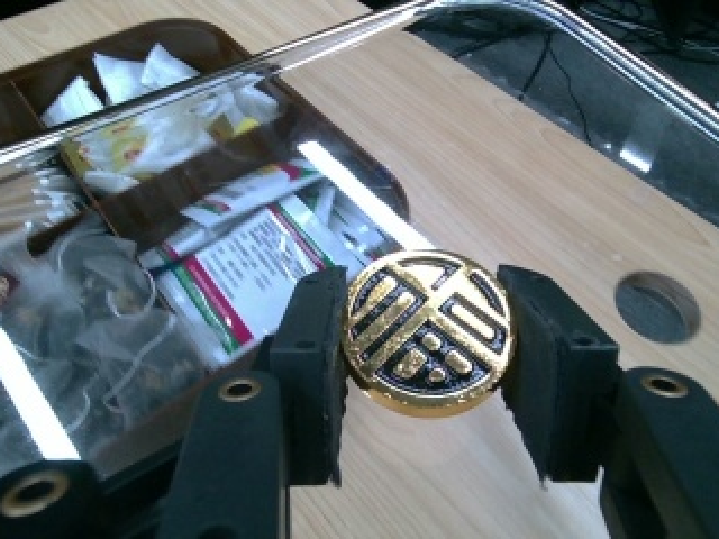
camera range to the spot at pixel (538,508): 22.4 centimetres
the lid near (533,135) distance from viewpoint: 36.6 centimetres
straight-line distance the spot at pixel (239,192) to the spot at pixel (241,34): 24.1 centimetres
